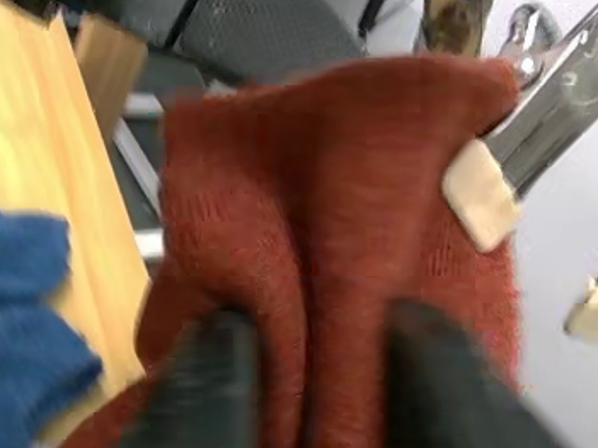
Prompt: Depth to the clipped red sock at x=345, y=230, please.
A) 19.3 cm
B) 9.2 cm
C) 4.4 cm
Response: B) 9.2 cm

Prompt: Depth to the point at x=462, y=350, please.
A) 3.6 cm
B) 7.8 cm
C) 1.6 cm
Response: B) 7.8 cm

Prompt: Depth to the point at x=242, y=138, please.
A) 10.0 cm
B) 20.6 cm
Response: A) 10.0 cm

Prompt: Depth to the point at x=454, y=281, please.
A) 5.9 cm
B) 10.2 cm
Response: B) 10.2 cm

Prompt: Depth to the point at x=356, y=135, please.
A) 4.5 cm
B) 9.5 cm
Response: B) 9.5 cm

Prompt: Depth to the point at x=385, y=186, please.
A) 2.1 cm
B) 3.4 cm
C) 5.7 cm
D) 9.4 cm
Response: D) 9.4 cm

